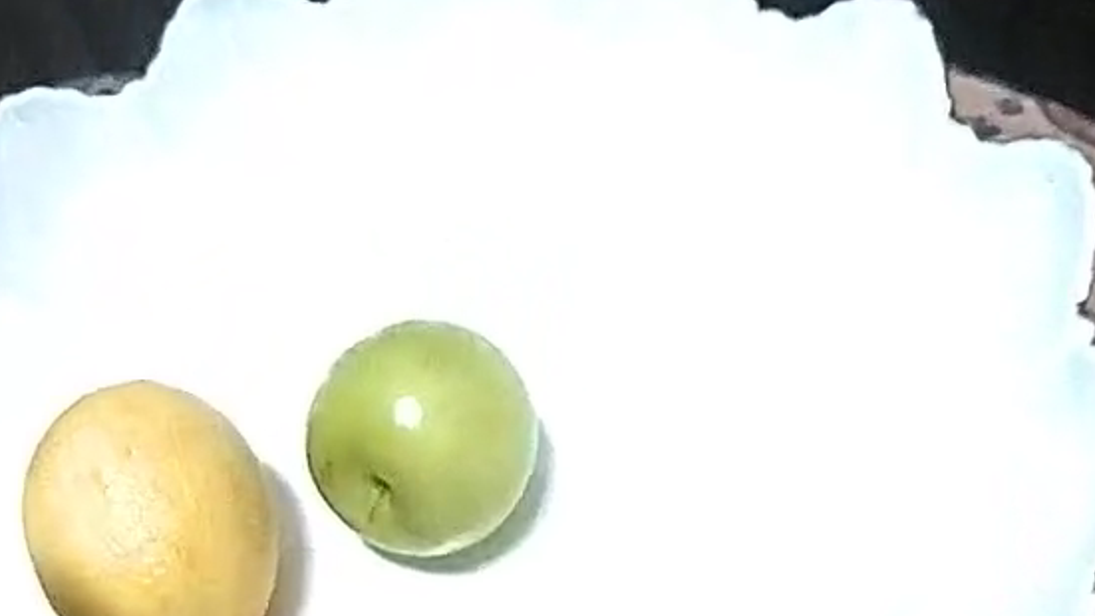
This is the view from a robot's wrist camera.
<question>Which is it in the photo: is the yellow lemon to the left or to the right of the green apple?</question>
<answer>left</answer>
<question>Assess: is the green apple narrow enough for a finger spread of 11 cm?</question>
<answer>yep</answer>
